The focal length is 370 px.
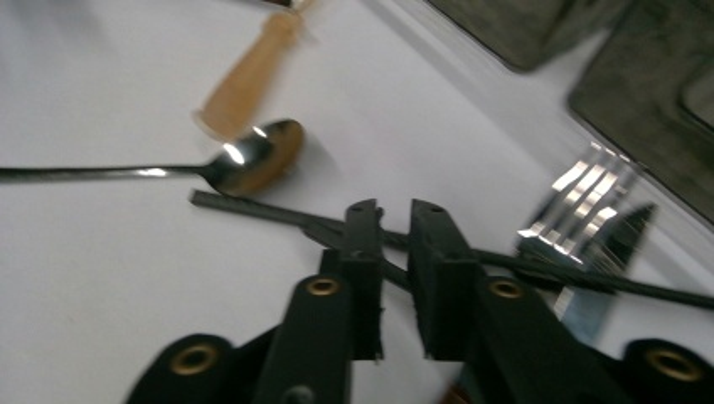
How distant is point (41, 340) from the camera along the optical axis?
13.2 centimetres

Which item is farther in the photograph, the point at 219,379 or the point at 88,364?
the point at 88,364

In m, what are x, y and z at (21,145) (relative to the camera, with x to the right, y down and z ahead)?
(-0.162, -0.027, 0.176)

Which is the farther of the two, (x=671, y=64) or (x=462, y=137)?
(x=462, y=137)

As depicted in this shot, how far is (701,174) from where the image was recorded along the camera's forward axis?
134 millimetres

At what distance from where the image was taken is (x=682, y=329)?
126mm

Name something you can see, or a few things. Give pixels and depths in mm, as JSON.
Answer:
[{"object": "steel fork", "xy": [581, 197], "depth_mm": 150}, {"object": "metal spoon", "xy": [253, 165], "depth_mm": 146}]

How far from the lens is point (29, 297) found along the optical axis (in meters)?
0.140

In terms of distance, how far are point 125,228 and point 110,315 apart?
0.036 meters

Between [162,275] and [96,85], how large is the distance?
0.121m

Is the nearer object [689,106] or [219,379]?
[219,379]

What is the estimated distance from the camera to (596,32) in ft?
0.629

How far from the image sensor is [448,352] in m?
0.071

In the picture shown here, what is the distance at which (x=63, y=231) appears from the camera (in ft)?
0.502

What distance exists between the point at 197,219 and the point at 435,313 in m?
0.117

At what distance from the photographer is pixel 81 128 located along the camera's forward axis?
0.588 feet

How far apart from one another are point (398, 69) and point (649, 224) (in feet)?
0.426

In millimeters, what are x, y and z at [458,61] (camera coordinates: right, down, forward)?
(53, -73, 189)
